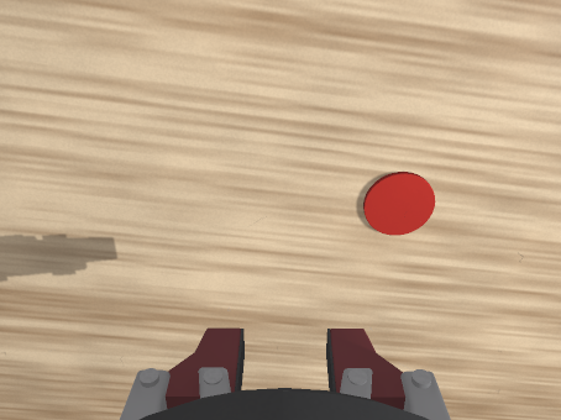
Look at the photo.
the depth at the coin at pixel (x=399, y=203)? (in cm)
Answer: 18.6
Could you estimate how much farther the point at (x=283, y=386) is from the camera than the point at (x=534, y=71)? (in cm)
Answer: 6.9
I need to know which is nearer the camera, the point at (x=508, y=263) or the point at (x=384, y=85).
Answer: point at (x=384, y=85)
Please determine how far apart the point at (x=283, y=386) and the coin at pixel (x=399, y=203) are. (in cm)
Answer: 10.2
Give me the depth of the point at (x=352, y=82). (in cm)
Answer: 16.6
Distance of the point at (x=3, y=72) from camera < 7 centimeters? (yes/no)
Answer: No
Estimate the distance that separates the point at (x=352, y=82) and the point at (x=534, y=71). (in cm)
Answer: 5.8
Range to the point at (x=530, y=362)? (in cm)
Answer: 23.1
